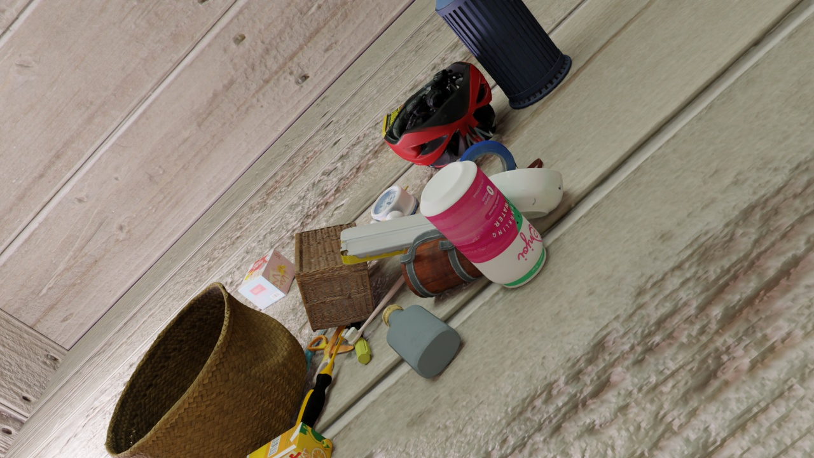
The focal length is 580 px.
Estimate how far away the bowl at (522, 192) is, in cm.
78.9
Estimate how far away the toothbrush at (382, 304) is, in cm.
94.0
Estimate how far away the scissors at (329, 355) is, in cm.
97.8
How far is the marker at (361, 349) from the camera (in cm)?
93.1
